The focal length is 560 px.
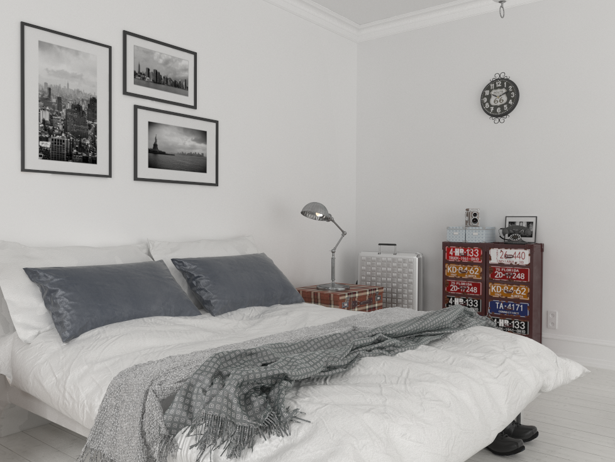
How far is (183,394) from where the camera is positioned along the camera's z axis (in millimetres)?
1841

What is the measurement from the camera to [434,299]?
201 inches

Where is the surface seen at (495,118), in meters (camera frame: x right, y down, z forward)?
(1.60, -0.96, 4.74)

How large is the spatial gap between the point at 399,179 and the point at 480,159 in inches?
31.6

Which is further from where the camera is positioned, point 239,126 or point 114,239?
point 239,126

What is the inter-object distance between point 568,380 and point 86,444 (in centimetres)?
224

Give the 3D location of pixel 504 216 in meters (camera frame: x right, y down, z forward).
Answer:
(1.66, -0.12, 4.71)

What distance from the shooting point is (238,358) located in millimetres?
2029

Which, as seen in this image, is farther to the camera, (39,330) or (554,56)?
(554,56)

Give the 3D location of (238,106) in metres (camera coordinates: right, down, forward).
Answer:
(-0.54, -0.97, 4.32)

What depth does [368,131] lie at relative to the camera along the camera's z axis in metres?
5.53

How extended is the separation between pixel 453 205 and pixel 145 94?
2797 mm

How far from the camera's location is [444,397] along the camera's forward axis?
2.01 m

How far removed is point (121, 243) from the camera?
3535 mm

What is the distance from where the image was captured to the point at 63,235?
3.24m

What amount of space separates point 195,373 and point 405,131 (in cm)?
389

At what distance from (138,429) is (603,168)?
386 cm

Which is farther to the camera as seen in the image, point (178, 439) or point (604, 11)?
point (604, 11)

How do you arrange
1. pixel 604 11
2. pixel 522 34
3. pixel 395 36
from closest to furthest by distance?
1. pixel 604 11
2. pixel 522 34
3. pixel 395 36

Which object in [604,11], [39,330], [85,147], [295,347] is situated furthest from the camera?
[604,11]

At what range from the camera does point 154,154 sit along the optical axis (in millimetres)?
3708

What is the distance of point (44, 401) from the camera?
7.67ft

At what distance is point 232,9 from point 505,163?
255 cm
